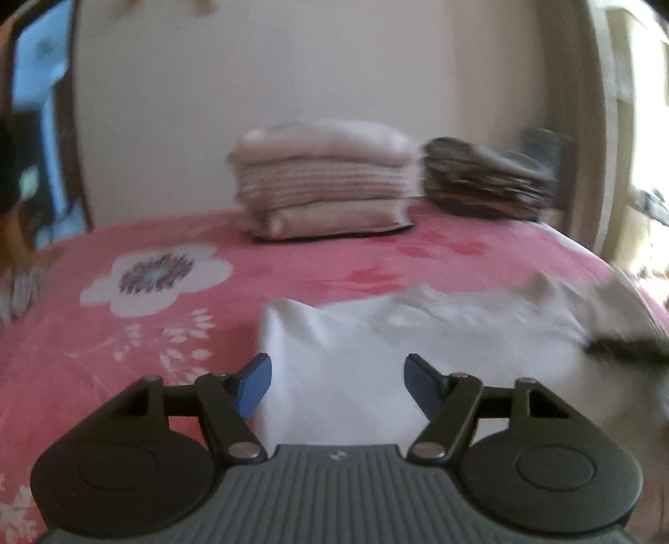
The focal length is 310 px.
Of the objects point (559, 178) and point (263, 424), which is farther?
point (559, 178)

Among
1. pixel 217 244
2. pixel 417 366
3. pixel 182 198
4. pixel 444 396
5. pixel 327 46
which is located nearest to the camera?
pixel 444 396

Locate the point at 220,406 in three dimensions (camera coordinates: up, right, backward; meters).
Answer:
(-0.033, -0.032, -0.078)

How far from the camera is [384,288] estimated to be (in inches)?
14.96

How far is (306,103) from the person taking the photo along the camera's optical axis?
1.223m

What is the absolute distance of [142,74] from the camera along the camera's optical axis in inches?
40.87

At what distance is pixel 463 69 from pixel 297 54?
2.613 feet

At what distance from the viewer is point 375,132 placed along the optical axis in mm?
461

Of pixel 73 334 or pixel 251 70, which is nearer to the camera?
pixel 73 334

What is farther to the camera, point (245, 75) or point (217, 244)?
point (245, 75)

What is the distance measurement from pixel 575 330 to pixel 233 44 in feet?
5.157

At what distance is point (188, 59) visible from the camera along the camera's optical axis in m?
1.045

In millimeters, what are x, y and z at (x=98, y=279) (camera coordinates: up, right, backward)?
(14, -400, -413)

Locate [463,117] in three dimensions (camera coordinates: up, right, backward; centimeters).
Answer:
(83.9, 62.6, -128.4)

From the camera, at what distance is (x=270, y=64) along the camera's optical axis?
1114 mm

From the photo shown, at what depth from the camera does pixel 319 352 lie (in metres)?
0.271

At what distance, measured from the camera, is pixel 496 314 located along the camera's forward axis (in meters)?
0.316

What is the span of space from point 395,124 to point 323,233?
3.511 feet

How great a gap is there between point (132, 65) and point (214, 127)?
62.2 cm

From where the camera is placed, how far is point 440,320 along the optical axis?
30.9 centimetres

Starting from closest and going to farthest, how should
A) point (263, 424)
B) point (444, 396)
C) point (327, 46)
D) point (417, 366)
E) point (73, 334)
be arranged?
1. point (444, 396)
2. point (417, 366)
3. point (263, 424)
4. point (73, 334)
5. point (327, 46)

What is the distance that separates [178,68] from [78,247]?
1066 mm

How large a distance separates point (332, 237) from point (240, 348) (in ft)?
0.984
